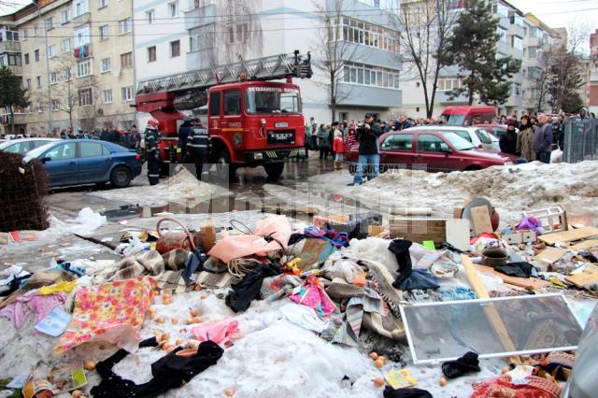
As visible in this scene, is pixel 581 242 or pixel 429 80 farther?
pixel 429 80

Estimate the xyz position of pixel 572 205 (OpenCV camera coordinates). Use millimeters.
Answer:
(5282, 117, 8984)

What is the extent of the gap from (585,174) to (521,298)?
22.6ft

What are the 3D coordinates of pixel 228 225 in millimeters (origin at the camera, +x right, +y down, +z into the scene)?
(-1282, 484, 8445)

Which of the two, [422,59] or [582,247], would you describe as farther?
[422,59]

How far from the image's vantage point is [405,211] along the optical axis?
940 centimetres

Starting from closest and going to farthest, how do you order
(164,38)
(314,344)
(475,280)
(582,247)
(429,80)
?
(314,344), (475,280), (582,247), (164,38), (429,80)

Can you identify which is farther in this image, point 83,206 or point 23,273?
point 83,206

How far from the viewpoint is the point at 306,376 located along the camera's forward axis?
3361 millimetres

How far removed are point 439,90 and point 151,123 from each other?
35.7 metres

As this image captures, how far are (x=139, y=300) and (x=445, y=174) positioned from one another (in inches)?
359

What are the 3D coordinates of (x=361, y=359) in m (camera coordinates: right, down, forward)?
(0.51, 1.31, 3.80)

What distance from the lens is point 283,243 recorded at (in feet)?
18.8

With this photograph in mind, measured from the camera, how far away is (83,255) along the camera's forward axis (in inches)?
259

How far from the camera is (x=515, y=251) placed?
6.06 meters

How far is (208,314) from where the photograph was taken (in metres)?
4.45

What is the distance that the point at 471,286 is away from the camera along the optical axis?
4.73 m

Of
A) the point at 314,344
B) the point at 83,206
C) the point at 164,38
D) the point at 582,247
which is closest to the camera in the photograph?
the point at 314,344

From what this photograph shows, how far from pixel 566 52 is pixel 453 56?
84.1 feet

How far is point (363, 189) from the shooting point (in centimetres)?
1252

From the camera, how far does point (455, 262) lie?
17.3ft

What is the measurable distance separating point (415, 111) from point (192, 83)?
30551 millimetres

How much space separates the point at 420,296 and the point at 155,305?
264 centimetres
